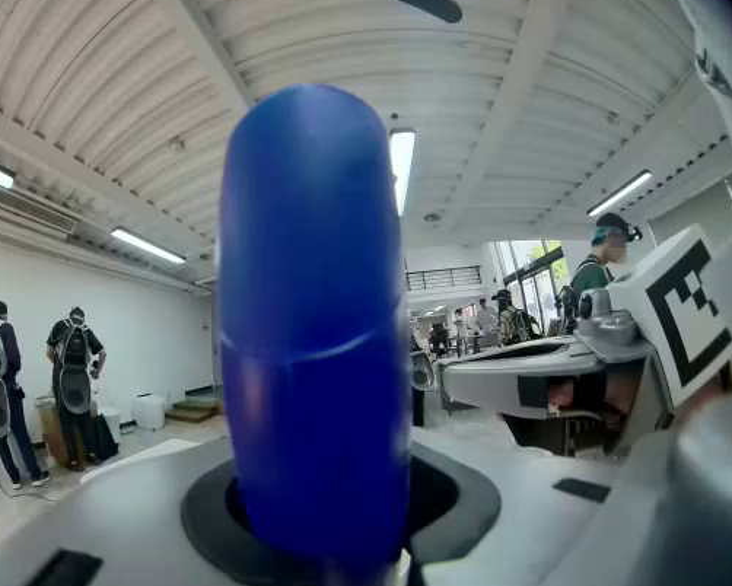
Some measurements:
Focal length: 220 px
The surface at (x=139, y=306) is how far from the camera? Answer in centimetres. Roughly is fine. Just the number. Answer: 275
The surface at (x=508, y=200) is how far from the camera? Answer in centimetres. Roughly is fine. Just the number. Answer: 296
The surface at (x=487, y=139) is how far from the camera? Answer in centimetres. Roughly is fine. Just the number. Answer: 185
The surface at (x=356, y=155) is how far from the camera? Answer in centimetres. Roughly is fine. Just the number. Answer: 6
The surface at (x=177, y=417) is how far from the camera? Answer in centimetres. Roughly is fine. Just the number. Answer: 264
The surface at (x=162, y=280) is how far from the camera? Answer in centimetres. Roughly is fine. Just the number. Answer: 303
